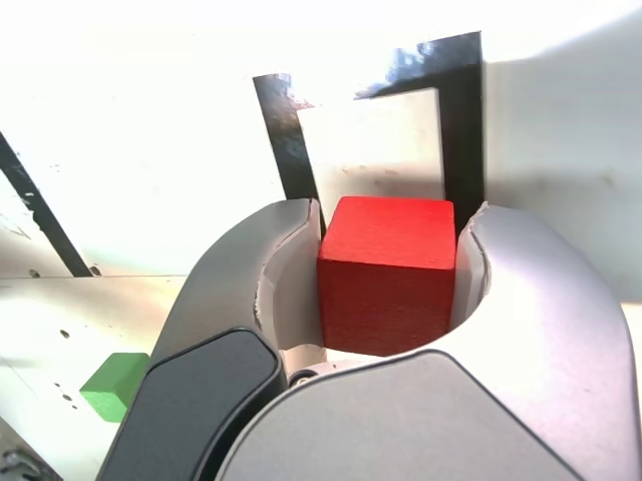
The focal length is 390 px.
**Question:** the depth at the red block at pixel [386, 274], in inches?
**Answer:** It's roughly 4.5 inches from the lens.

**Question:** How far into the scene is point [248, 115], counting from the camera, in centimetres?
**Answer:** Somewhere near 18.7 centimetres.

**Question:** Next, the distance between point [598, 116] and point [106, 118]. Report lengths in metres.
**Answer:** Straight line: 0.230 metres.

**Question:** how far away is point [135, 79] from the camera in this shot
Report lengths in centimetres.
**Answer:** Roughly 19.2 centimetres.

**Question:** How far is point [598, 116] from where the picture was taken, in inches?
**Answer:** About 5.9 inches.

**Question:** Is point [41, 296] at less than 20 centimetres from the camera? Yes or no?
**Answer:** no

